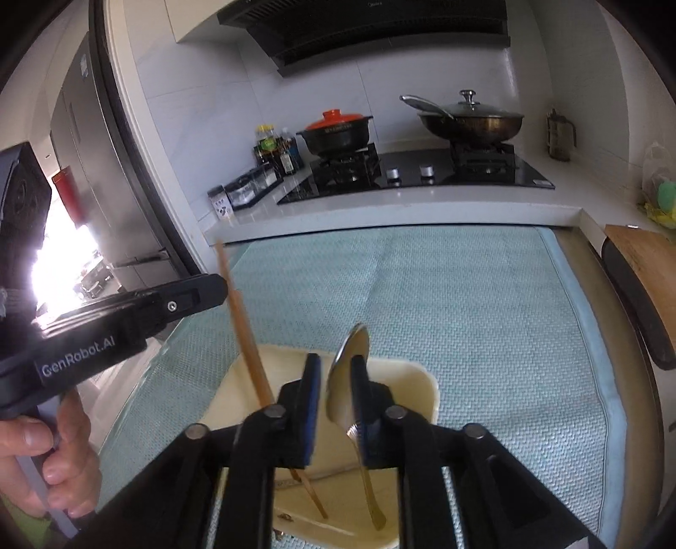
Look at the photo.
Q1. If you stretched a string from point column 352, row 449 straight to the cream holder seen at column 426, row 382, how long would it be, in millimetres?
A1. 139 mm.

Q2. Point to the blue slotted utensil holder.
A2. No blue slotted utensil holder visible.

